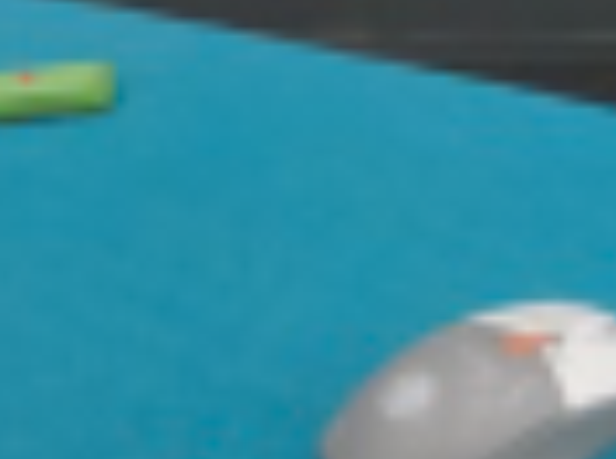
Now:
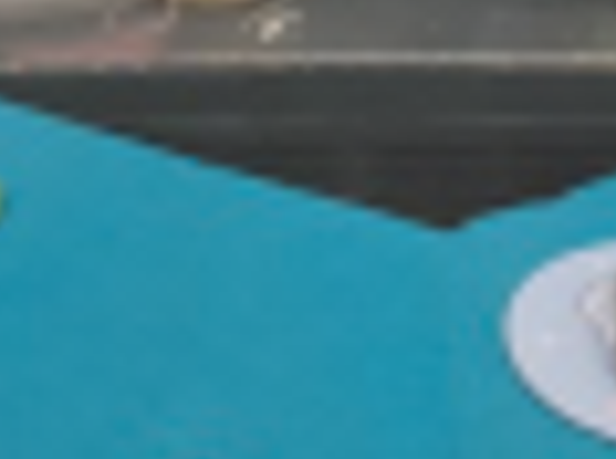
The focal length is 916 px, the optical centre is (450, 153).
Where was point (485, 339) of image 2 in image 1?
out of view
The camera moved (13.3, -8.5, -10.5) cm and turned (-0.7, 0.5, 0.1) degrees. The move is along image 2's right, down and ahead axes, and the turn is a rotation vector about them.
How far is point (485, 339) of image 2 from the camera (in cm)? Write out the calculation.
In image 1: out of view, so can't triangulate
Estimated depth ≈ 54.5 cm
